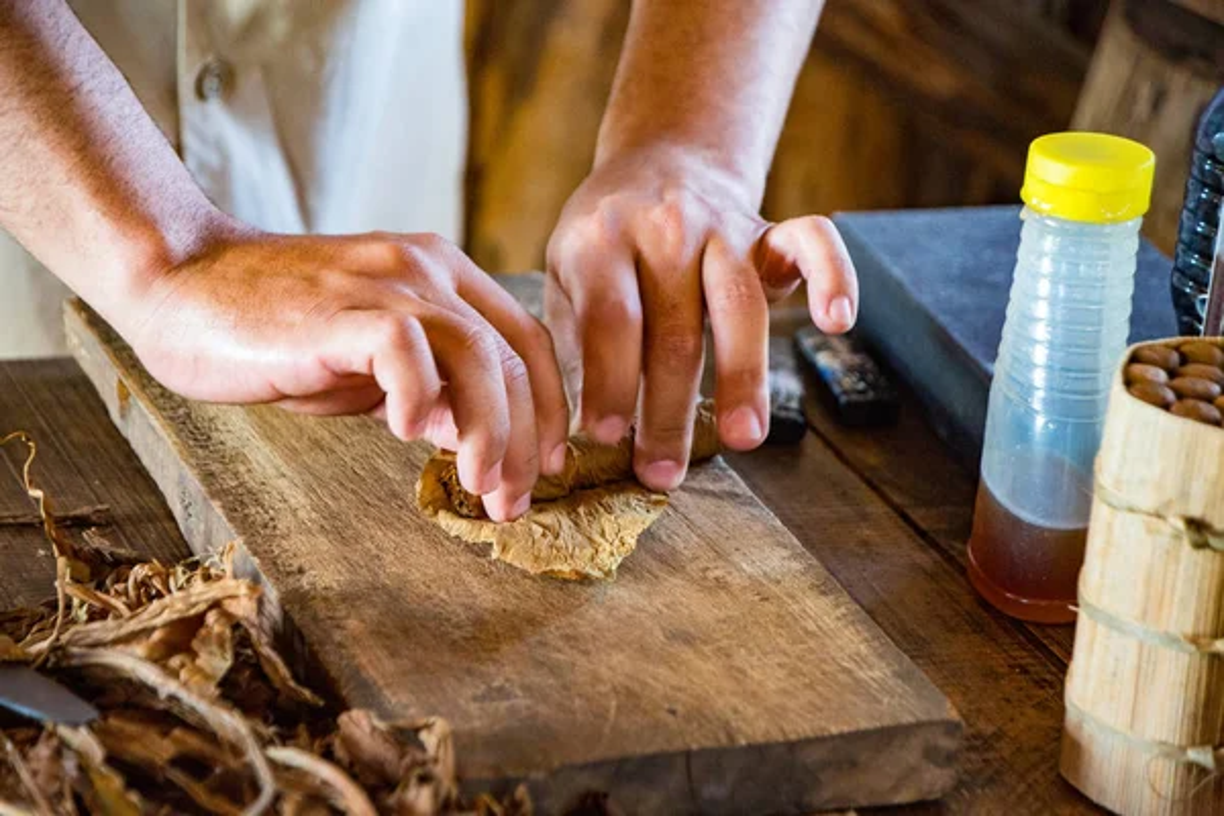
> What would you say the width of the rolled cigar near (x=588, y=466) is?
0.8 in.
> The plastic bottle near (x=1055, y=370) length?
7.3 in.
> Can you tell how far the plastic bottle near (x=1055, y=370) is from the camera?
37.5 in.
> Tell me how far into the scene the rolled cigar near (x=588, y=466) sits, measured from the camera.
39.7 in.
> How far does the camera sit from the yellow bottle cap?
35.9 in.
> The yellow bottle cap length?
1.8 in.
